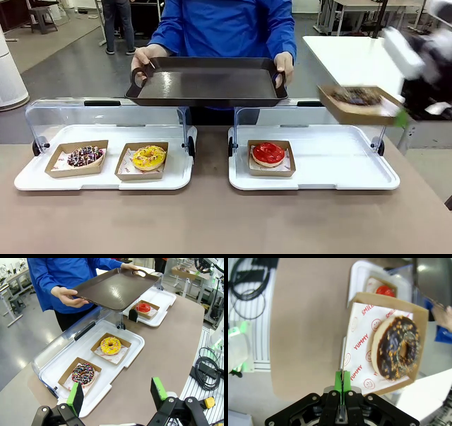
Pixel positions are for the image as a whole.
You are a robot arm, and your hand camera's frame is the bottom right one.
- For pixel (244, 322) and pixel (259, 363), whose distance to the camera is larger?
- Pixel (259, 363)
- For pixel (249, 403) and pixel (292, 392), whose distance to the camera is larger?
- Pixel (249, 403)
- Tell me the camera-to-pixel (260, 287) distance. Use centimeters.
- Approximately 42.5 cm
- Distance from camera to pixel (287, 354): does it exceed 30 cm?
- Yes
